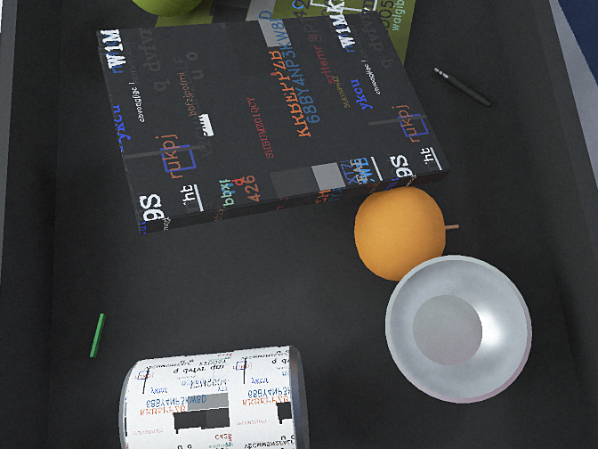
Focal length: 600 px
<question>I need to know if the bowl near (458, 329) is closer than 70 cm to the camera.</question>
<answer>Yep.</answer>
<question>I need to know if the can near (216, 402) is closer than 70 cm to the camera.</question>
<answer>Yep.</answer>
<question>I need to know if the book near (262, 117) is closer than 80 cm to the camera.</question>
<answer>Yep.</answer>
